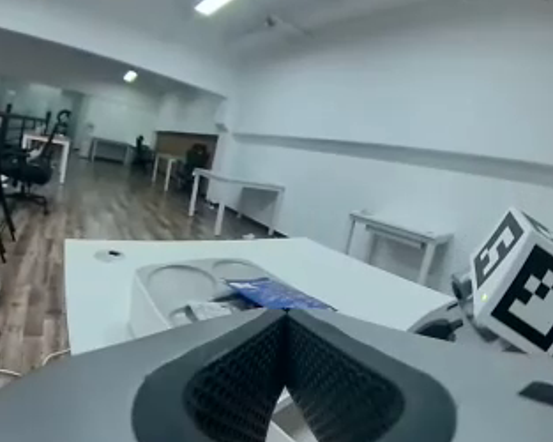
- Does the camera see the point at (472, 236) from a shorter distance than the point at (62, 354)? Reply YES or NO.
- NO
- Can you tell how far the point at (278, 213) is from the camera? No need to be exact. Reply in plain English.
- The point at (278, 213) lies at roughly 13 ft from the camera.
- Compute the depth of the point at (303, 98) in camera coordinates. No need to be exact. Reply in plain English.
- From the look of it, the point at (303, 98) is 11 ft from the camera.
